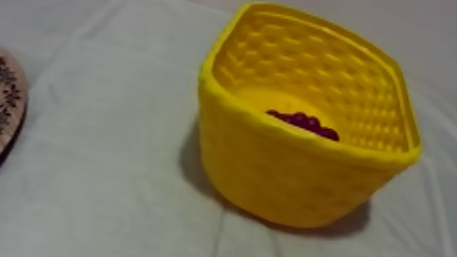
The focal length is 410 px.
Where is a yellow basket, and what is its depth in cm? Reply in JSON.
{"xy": [291, 178], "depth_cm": 29.1}
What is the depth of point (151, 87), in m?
0.416
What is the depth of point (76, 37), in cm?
43.7
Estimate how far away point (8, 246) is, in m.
0.252
